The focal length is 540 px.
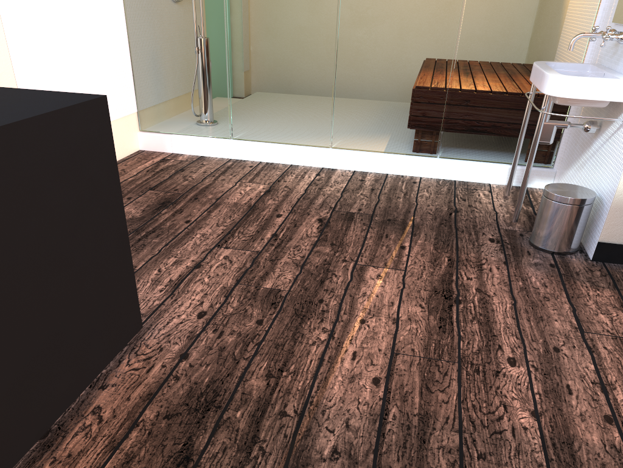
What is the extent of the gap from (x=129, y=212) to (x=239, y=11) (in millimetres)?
1440

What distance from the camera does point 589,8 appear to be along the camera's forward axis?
2.86 meters

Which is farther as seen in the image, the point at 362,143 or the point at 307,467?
the point at 362,143

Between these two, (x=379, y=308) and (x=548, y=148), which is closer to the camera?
(x=379, y=308)

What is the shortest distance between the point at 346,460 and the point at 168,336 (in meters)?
0.76

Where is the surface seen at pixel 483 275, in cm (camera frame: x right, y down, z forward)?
(72, 8, 226)

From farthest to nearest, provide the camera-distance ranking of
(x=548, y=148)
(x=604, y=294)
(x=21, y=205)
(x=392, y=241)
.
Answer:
(x=548, y=148), (x=392, y=241), (x=604, y=294), (x=21, y=205)

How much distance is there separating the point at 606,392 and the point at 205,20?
296cm

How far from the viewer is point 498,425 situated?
4.87 feet

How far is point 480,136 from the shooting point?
3275 mm

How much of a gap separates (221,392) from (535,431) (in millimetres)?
879

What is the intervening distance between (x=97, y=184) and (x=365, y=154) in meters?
2.26

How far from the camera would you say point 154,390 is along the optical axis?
5.12 ft

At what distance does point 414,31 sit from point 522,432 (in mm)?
2403

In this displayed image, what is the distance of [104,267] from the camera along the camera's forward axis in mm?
1549

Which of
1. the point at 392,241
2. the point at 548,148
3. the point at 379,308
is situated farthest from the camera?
the point at 548,148

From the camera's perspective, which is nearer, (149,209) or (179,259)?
(179,259)

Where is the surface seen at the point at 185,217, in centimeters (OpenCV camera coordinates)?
(-63, -19, 271)

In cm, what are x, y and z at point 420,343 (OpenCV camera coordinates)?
(36, 30, 181)

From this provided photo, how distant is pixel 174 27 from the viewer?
3386 mm

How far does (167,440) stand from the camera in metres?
1.40

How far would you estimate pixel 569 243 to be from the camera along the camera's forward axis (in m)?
2.43

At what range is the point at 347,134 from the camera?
345cm
